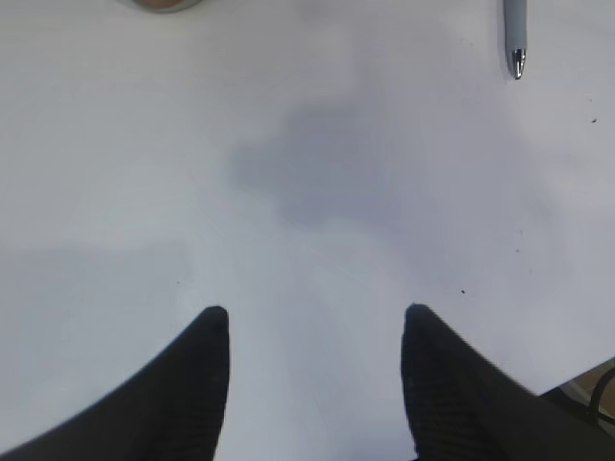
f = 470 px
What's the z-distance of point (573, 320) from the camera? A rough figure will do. From the lens, point (573, 320) is about 27 cm away.
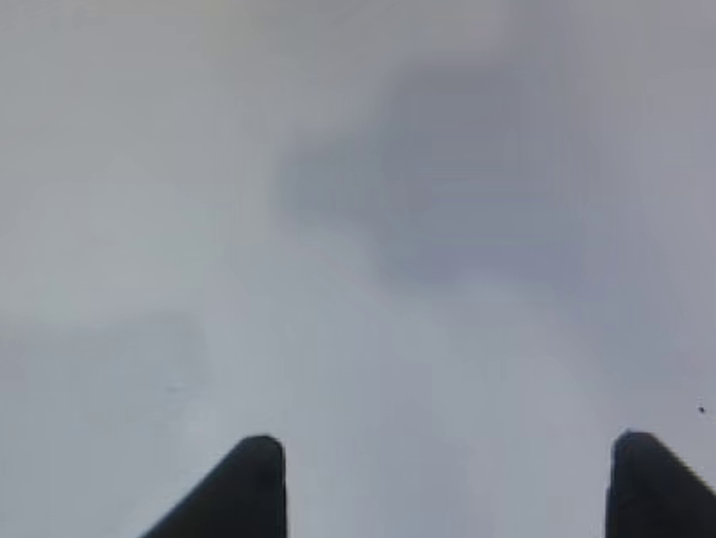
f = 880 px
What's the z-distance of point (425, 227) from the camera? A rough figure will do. From the lens, point (425, 227) is about 25 cm away.
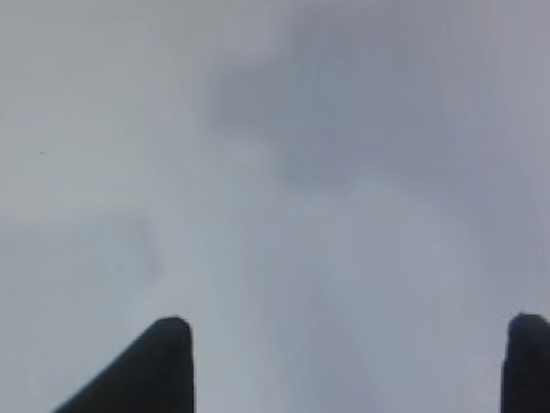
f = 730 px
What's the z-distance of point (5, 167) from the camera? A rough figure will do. From the lens, point (5, 167) is about 26 cm away.
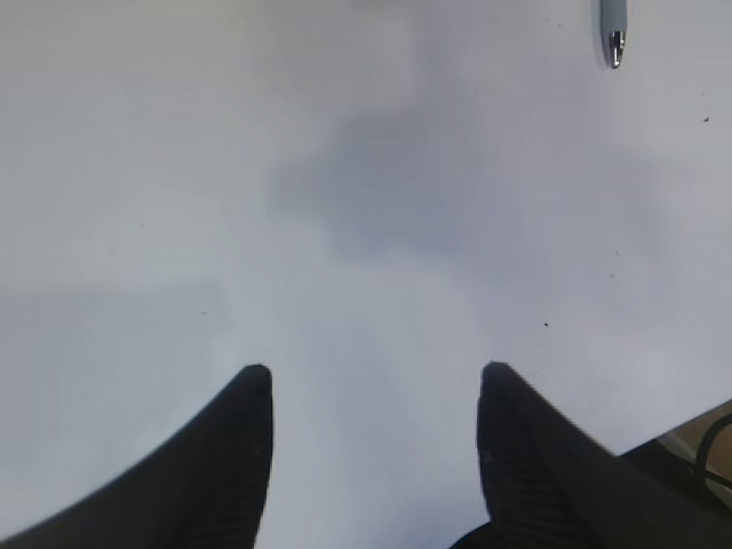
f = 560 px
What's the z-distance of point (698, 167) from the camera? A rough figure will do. From the lens, point (698, 167) is about 28 cm away.
